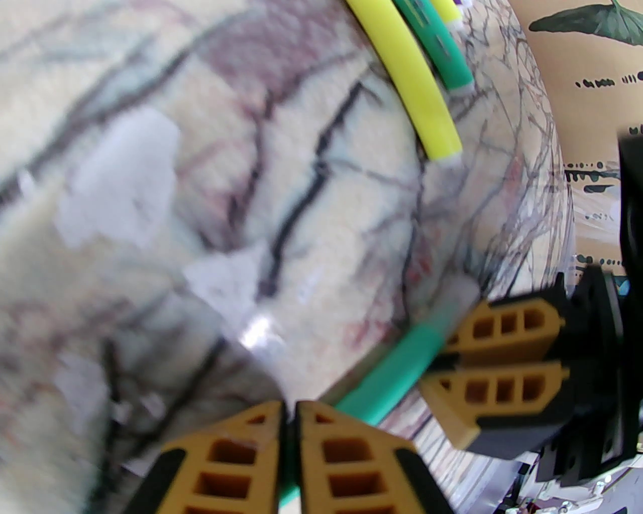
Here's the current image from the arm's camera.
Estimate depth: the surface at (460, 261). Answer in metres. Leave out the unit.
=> 0.149
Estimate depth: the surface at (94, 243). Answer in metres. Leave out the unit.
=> 0.064
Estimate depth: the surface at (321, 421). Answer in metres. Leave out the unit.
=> 0.077
